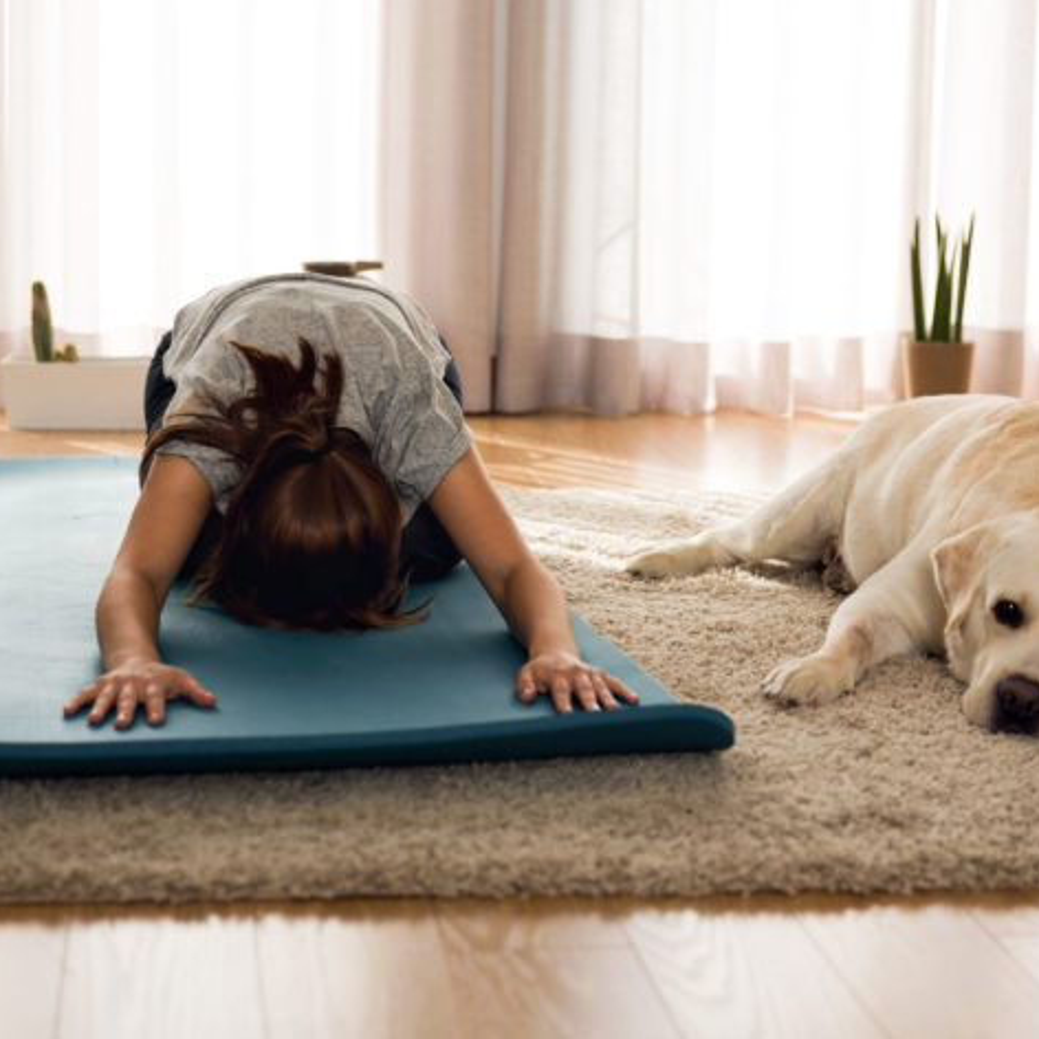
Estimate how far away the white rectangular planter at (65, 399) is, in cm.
420.7
